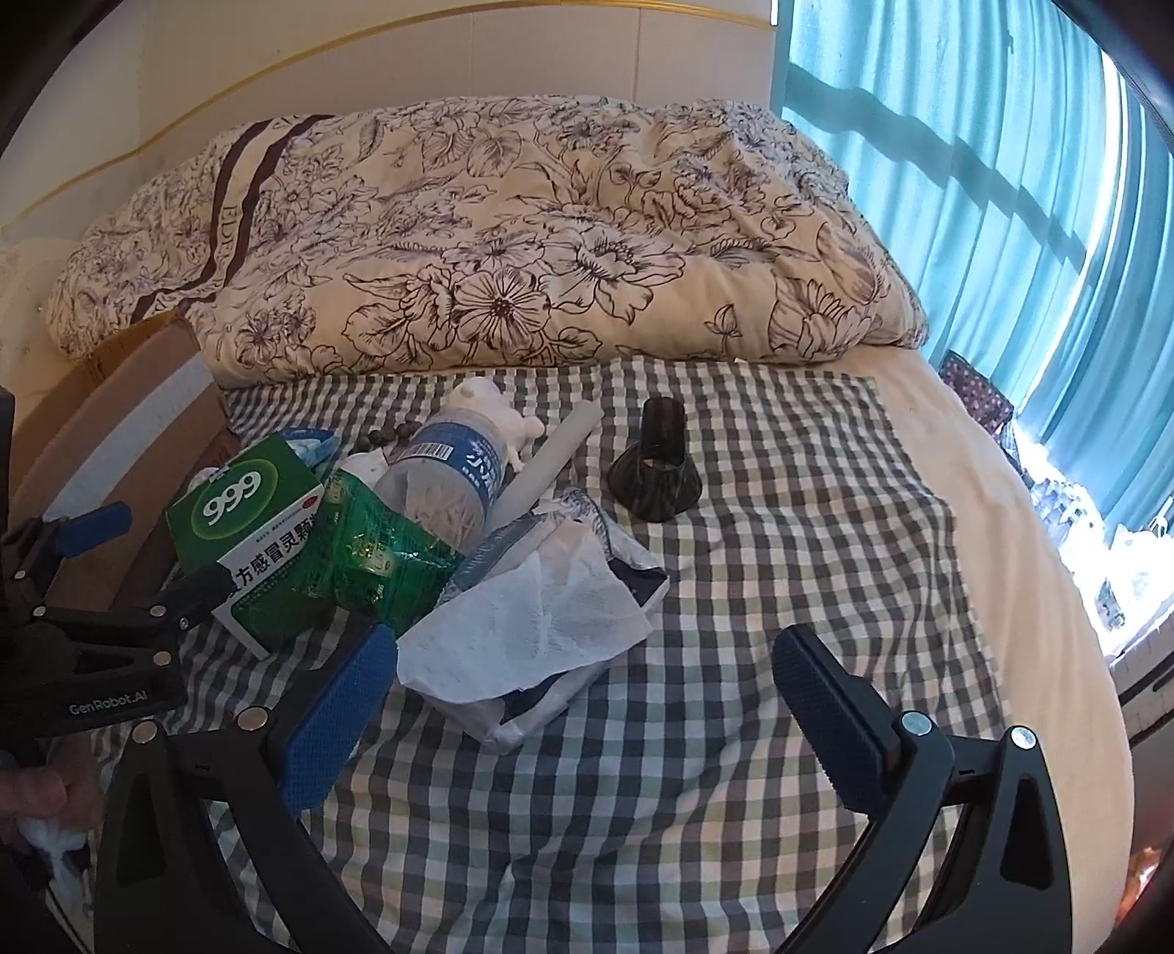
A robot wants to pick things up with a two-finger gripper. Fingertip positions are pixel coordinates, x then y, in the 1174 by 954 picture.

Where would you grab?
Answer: [[616, 503], [699, 437]]

